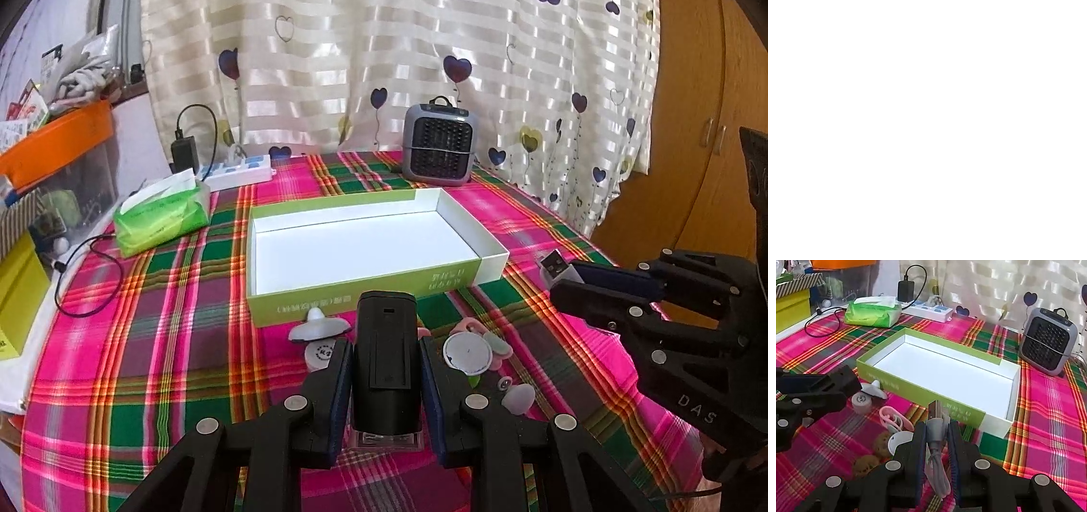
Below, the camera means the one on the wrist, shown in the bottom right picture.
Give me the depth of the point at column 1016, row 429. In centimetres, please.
25.7
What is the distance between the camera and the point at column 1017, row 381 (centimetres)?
30.2
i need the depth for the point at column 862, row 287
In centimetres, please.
62.9
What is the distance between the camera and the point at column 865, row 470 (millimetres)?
167
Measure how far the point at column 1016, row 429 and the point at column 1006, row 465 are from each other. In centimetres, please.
6.5
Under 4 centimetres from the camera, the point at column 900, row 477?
No.
